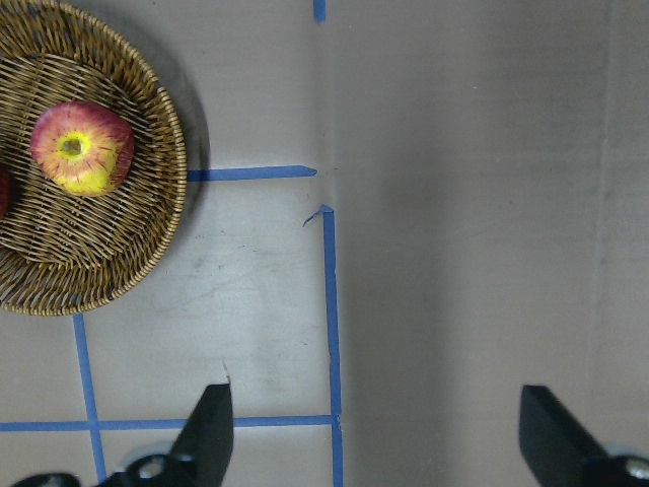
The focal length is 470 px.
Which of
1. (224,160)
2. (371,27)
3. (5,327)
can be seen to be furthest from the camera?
(5,327)

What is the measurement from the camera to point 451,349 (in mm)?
439

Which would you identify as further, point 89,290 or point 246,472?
point 246,472

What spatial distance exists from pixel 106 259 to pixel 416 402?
31.2cm

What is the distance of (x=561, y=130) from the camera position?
0.398 m

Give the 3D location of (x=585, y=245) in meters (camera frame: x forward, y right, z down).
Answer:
(0.418, 0.223, 0.001)

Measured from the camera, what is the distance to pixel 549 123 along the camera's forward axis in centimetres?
39.6

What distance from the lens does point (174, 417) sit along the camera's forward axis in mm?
455

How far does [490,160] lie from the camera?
1.325 ft

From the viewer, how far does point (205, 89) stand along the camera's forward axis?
0.394 m

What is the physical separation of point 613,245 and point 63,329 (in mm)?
505

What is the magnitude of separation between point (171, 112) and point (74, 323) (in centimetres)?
22.2

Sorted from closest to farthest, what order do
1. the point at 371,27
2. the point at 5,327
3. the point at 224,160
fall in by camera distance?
the point at 371,27
the point at 224,160
the point at 5,327

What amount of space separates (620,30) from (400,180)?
0.697 ft

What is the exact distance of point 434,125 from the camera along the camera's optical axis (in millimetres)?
398

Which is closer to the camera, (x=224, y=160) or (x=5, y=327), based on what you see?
(x=224, y=160)

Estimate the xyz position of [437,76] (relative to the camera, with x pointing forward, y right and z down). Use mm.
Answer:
(390, 86, -137)

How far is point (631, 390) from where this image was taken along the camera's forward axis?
44.7 cm

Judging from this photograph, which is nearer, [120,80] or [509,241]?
[120,80]

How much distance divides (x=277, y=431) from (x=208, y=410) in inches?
14.23

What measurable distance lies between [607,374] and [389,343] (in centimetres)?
20.8

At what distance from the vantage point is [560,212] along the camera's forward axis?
1.352ft

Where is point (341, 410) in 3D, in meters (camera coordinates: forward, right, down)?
(0.451, 0.008, 0.159)
